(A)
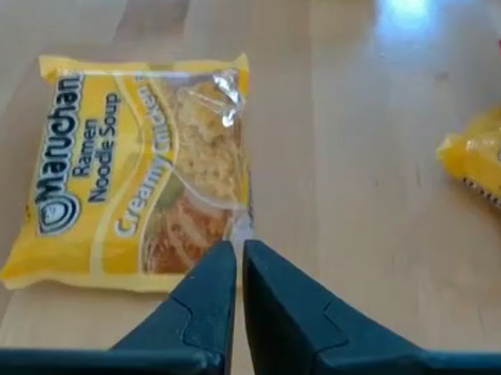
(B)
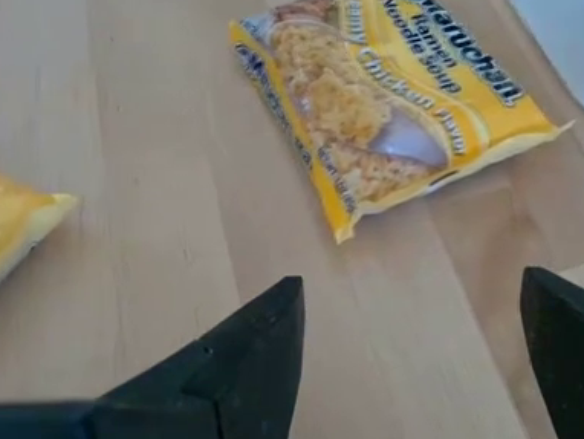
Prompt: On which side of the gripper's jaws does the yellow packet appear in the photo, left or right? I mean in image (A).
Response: left

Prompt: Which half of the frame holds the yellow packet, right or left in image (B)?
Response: right

